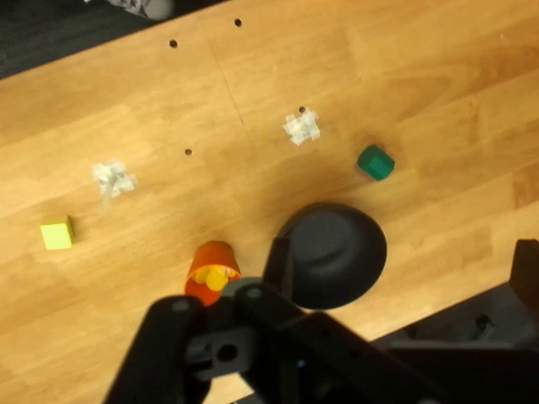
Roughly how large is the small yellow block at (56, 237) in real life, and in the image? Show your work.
Real size ≈ 4.1 cm
Endpoints: (55, 216), (58, 249)
Size in pixels = √((58 - 55)² + (249 - 216)²) = 33 px
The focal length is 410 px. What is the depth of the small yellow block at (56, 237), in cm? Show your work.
Distance = focal length · real size / size in pixels = 410 · 4.1 / 33 = 50.9 cm
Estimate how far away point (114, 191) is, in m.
0.535
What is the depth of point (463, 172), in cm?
64.9
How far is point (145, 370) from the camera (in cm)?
8.6
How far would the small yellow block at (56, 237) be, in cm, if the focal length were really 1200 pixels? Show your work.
Distance = focal length · real size / size in pixels = 1200 · 4.1 / 33 = 149.1 cm
